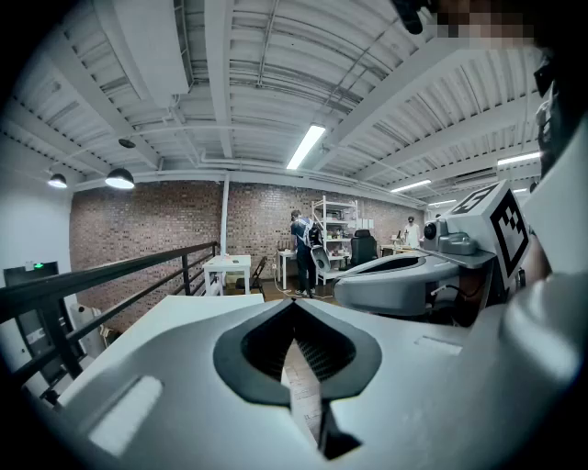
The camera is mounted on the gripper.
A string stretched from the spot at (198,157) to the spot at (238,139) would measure 88 cm.
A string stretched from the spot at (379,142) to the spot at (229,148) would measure 281 cm.
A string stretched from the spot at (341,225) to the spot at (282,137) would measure 240 cm.
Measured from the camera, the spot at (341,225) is 339 cm away.
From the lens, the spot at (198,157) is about 226 cm away.
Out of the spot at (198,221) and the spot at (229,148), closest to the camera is the spot at (229,148).
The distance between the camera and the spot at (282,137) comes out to 224 cm.
